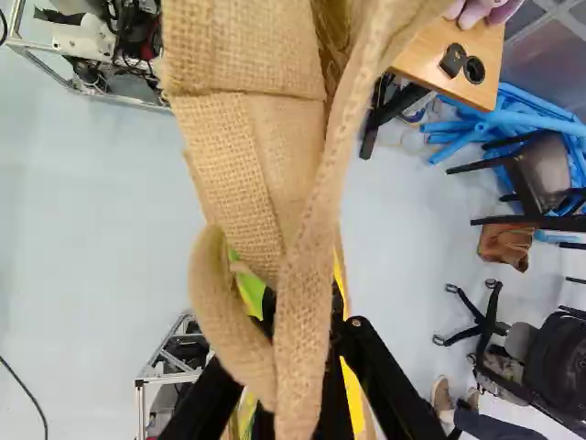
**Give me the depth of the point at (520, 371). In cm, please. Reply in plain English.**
I'd estimate 141.9 centimetres.

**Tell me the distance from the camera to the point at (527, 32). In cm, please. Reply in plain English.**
About 97.1 centimetres.

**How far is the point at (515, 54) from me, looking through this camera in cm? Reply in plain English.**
It's about 111.3 centimetres away.

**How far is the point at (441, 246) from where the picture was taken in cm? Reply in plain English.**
152.1 centimetres, roughly.

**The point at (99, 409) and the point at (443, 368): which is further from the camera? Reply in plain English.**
The point at (443, 368), it's more distant.

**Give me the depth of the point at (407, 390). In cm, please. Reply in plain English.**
Looks like 9.1 centimetres.

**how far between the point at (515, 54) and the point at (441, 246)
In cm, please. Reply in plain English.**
That's roughly 114.2 centimetres.

